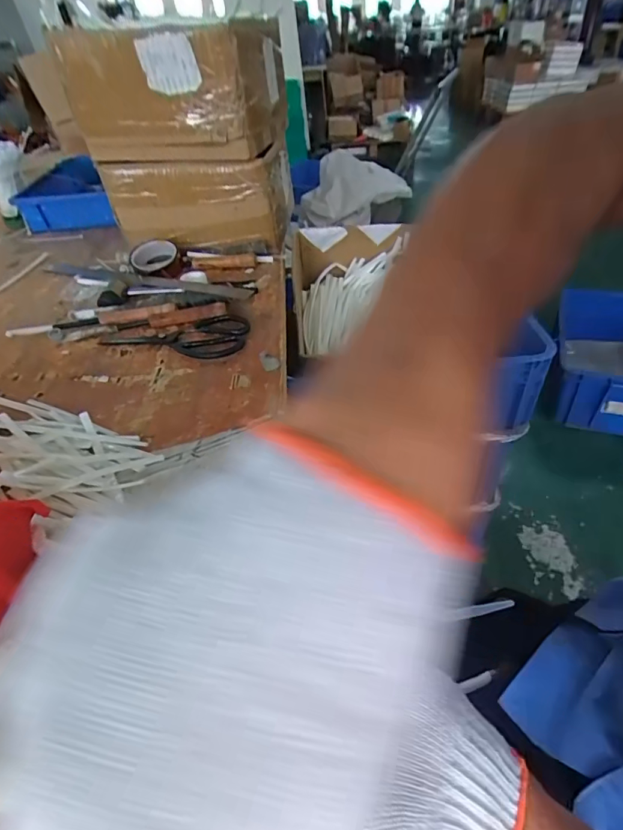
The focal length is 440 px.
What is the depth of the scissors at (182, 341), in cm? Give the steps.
Edge pixels: (101, 344), (249, 323)
Physical size across the line of sight ≈ 24.2 cm
Size in pixels = √((249 - 101)² + (344 - 323)²) = 149 px
Distance from the camera = focal length · physical size / size in pixels = 440 · 24.2 / 149 = 71.5 cm
